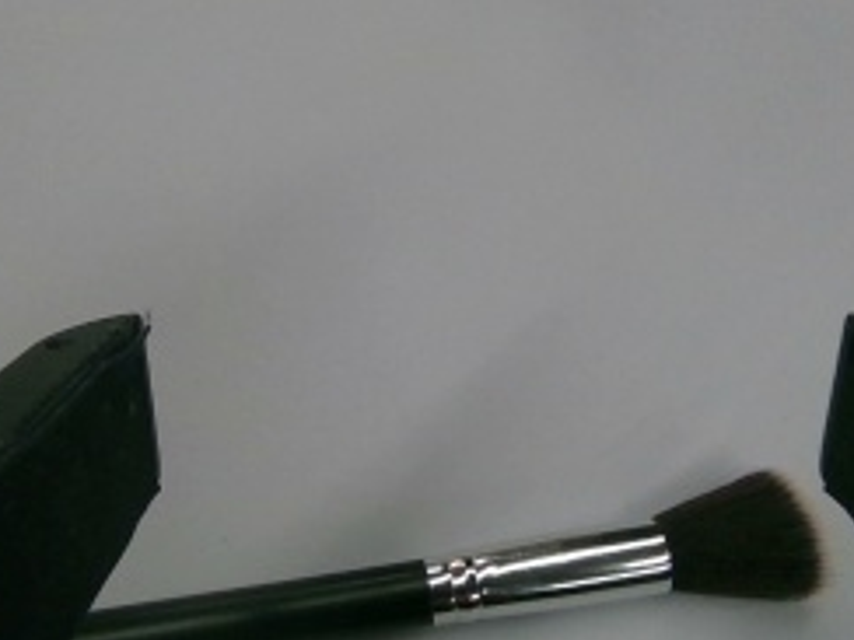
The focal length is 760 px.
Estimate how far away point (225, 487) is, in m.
0.162
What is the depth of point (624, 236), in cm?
20.5
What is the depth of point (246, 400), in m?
0.174
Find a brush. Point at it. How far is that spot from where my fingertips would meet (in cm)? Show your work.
Where the fingertips would meet: pixel (475, 354), depth ≈ 11.4 cm
Brush: pixel (726, 543), depth ≈ 14.9 cm
Forward = object depth - fingertip depth = 14.9 - 11.4 = 3.5 cm
Right of the fingertips ≈ 5.3 cm
Down from the fingertips ≈ 4.0 cm
Straight-line distance = sqrt(forward^2 + right^2 + down^2) = sqrt(3.5^2 + 5.3^2 + 4.0^2) = 7.5 cm
